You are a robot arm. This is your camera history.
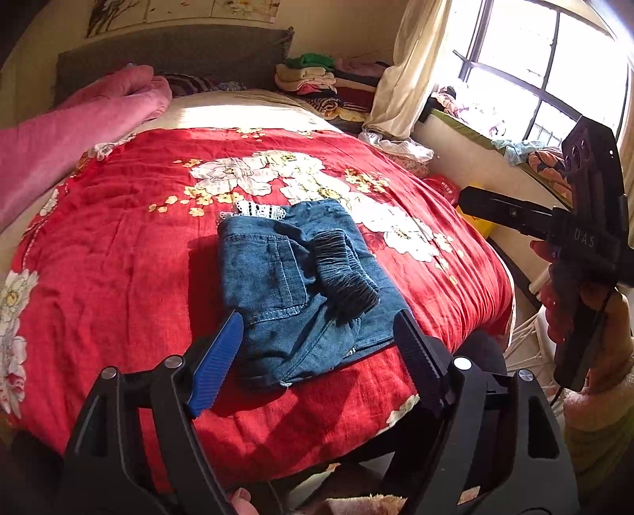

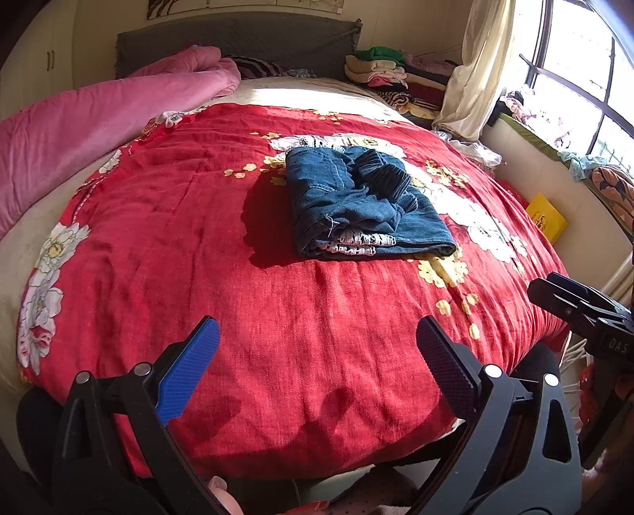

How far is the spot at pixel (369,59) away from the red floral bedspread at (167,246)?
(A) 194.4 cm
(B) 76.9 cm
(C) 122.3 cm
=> (A) 194.4 cm
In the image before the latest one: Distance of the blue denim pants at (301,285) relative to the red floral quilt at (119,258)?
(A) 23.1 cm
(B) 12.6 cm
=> (A) 23.1 cm
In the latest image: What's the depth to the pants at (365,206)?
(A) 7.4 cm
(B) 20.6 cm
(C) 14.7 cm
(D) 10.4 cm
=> (B) 20.6 cm
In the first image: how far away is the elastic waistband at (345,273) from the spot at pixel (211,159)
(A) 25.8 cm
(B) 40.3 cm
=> (B) 40.3 cm
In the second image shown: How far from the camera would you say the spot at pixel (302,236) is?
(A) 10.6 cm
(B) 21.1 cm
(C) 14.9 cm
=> (B) 21.1 cm
